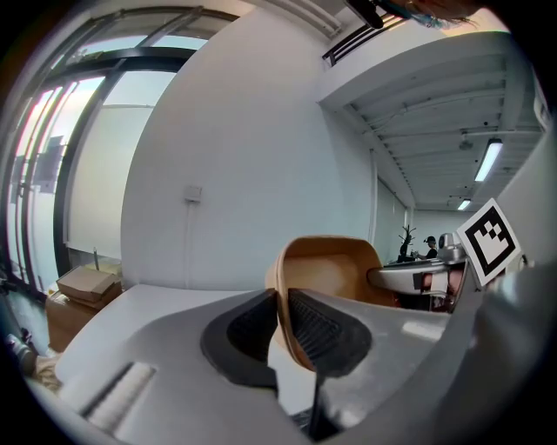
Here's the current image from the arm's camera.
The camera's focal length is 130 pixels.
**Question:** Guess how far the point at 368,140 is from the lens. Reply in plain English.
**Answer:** Its depth is about 136.5 cm.

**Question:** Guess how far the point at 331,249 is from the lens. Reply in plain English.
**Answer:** Somewhere near 15.8 cm.

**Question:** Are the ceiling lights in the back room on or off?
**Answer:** on

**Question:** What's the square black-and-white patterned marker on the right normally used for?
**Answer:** visual tracking or pose estimation

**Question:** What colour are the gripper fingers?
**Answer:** black

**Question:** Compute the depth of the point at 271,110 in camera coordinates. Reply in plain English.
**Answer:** Looks like 74.1 cm.

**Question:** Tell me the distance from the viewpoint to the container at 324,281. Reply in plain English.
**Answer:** 15.3 cm from the camera.

